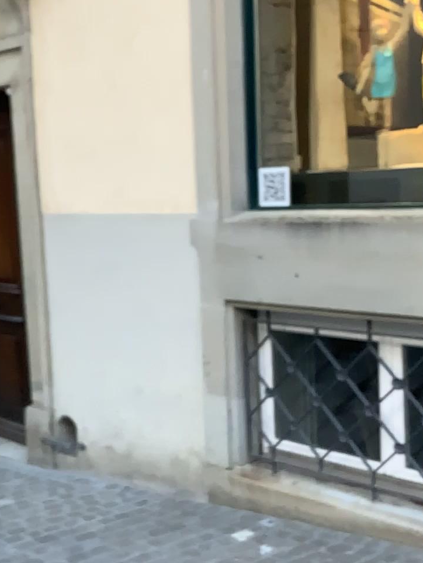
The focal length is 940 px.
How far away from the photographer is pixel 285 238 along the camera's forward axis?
416 cm

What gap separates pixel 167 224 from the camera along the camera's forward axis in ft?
15.4

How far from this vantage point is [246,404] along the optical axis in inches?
180

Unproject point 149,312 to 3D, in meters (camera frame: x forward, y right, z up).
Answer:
(4.86, -0.32, -0.16)

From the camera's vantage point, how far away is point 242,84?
4.37m

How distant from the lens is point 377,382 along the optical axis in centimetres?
405

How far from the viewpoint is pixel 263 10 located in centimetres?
491

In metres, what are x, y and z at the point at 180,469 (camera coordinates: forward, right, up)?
(4.83, -0.16, -0.97)

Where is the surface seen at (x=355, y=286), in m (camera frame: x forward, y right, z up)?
(3.92, 0.59, -0.02)

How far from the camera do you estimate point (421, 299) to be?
3701 mm

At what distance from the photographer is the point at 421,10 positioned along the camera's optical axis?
167 inches

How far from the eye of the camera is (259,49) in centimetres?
483
